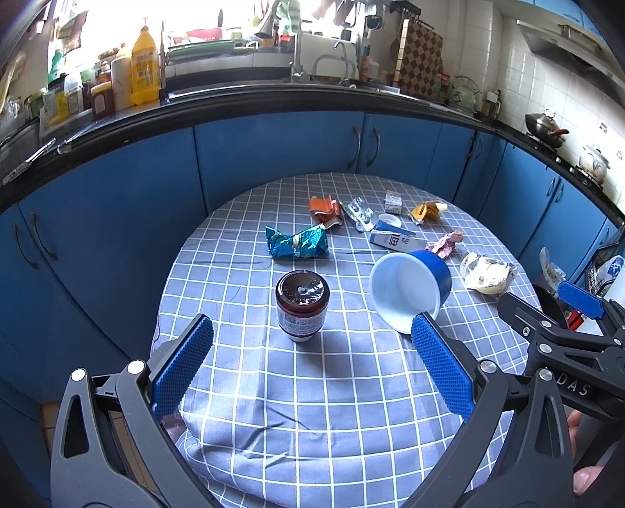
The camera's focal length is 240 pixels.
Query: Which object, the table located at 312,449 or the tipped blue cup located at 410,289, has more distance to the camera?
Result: Given the table located at 312,449 and the tipped blue cup located at 410,289, the farther one from the lens is the tipped blue cup.
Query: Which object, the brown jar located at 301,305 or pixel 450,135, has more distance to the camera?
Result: Given the brown jar located at 301,305 and pixel 450,135, the farther one from the lens is pixel 450,135.
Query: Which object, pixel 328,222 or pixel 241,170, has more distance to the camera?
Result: Given pixel 328,222 and pixel 241,170, the farther one from the lens is pixel 241,170.
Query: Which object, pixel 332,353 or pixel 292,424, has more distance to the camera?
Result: Given pixel 332,353 and pixel 292,424, the farther one from the lens is pixel 332,353.
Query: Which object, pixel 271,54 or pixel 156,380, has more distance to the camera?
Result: Given pixel 271,54 and pixel 156,380, the farther one from the lens is pixel 271,54.
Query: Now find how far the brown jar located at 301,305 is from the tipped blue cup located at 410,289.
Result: The straight-line distance between the tipped blue cup located at 410,289 and the brown jar located at 301,305 is 14.8 centimeters.
